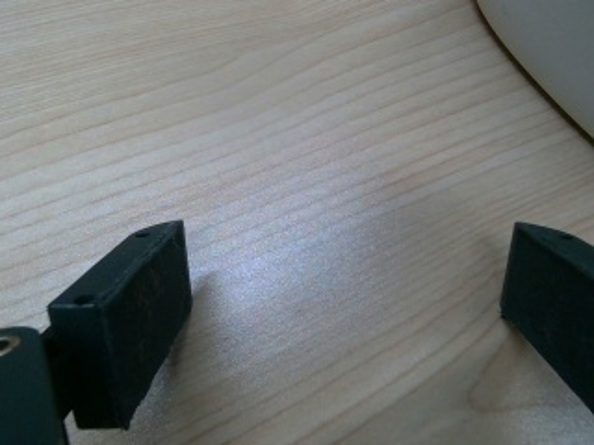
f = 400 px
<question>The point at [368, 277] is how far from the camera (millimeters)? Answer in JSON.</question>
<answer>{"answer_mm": 105}</answer>
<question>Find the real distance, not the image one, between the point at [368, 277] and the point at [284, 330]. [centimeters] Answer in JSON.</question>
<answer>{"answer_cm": 2.6}</answer>
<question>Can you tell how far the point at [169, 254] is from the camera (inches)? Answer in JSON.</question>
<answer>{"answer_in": 3.2}</answer>
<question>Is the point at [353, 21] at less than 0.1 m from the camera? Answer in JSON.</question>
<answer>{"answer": false}</answer>
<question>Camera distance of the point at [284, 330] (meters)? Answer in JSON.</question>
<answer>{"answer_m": 0.098}</answer>
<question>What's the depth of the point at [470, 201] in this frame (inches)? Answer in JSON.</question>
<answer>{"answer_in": 4.5}</answer>
